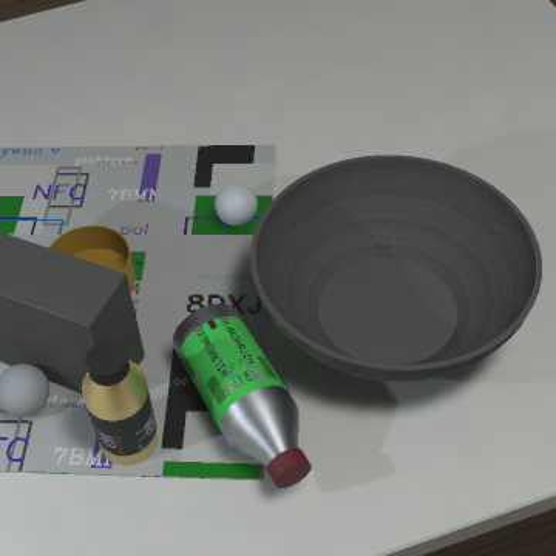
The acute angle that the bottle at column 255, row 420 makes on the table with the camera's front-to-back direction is 27°.
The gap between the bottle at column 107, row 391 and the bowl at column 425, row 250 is 10.7cm.
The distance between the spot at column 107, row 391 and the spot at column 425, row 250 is 32.6cm.
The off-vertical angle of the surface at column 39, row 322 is 0°.
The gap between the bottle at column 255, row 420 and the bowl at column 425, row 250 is 2.3cm.
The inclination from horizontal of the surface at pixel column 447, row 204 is 58°.
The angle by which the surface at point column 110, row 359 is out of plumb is 90°.
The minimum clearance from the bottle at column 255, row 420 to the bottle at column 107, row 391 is 3.9cm.
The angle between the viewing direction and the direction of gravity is 40°.
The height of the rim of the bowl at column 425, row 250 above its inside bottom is 7.3cm.
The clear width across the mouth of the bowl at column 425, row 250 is 21.7cm.
